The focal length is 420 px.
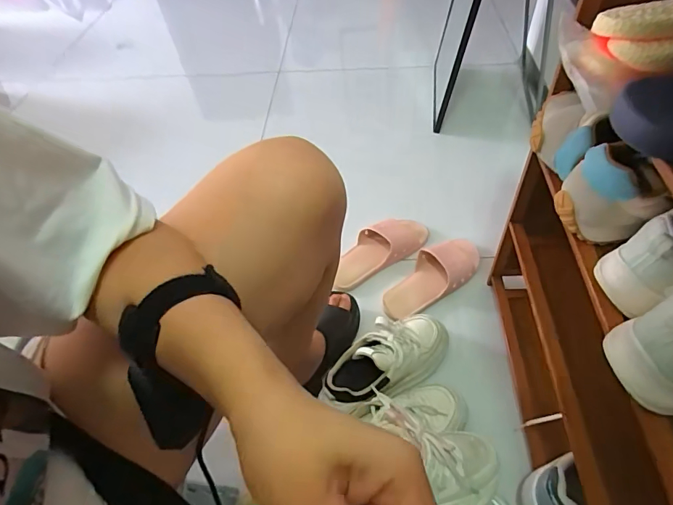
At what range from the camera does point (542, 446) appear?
1.919 feet

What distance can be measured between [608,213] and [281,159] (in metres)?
0.34

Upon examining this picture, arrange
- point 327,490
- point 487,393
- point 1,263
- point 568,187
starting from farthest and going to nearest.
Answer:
1. point 487,393
2. point 568,187
3. point 1,263
4. point 327,490

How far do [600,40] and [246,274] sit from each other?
36.1cm

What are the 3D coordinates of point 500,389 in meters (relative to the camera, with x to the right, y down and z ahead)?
(0.290, 0.241, 0.713)

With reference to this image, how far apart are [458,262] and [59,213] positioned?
64.8 cm

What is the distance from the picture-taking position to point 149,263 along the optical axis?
11.41 inches

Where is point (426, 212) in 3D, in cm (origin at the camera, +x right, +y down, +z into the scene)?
(23.0, -10.3, 104.3)

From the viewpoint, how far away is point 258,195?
1.082 ft

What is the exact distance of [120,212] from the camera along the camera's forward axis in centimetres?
28.3

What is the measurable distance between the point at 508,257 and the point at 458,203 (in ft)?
1.07

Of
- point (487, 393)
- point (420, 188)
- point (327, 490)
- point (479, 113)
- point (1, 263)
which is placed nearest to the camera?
point (327, 490)

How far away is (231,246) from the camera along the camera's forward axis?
33.5 cm

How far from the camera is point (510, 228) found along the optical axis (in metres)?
0.68

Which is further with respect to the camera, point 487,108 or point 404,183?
point 487,108

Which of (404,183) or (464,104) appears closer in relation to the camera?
(404,183)

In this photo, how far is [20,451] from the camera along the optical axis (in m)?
0.26

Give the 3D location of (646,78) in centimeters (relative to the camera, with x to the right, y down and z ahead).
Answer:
(25.2, -14.1, 31.5)

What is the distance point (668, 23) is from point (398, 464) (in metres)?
0.40

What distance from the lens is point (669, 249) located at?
12.77 inches

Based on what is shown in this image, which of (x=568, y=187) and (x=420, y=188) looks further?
(x=420, y=188)

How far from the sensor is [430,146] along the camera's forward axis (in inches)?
42.91

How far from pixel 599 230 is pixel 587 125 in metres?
0.12
